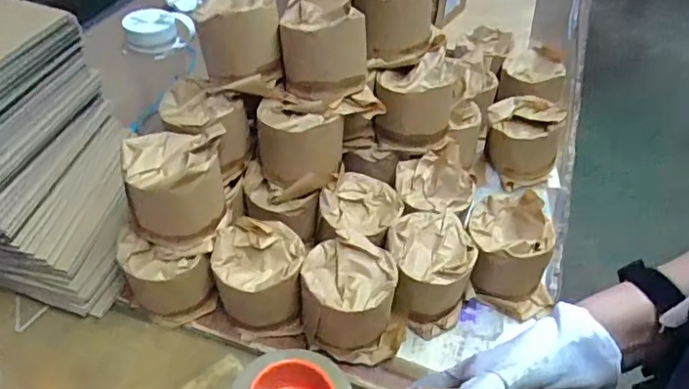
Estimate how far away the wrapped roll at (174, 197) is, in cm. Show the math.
Edges: (174, 132), (174, 250)
True size ≈ 12.2 cm
Apparent size = 250 - 132 = 118 px
Focal length ≈ 560 px
Depth = focal length · true size / apparent size = 560 · 12.2 / 118 = 57.9 cm
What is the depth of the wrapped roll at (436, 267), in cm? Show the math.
Edges: (428, 211), (428, 340)
True size ≈ 14.2 cm
Apparent size = 340 - 211 = 129 px
Depth = focal length · true size / apparent size = 560 · 14.2 / 129 = 61.6 cm
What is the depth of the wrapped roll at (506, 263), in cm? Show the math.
Edges: (523, 190), (523, 321)
True size ≈ 14.8 cm
Apparent size = 321 - 190 = 131 px
Depth = focal length · true size / apparent size = 560 · 14.8 / 131 = 63.3 cm
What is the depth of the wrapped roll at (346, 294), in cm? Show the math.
Edges: (361, 238), (360, 364)
True size ≈ 13.2 cm
Apparent size = √((361 - 360)² + (364 - 238)²) = 126 px
Depth = focal length · true size / apparent size = 560 · 13.2 / 126 = 58.7 cm
